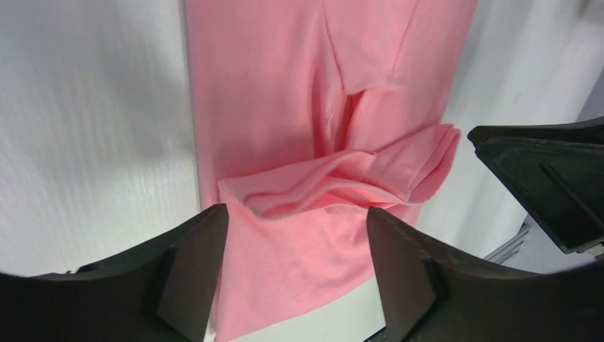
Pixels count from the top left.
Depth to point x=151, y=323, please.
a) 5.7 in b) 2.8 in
b
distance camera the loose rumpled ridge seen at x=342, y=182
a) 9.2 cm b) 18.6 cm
b
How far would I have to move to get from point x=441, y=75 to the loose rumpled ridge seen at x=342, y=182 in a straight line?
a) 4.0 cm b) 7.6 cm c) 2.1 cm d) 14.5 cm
d
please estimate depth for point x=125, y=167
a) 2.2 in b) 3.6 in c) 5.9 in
c
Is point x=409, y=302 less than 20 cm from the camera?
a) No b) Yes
b
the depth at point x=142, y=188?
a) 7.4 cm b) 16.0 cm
b
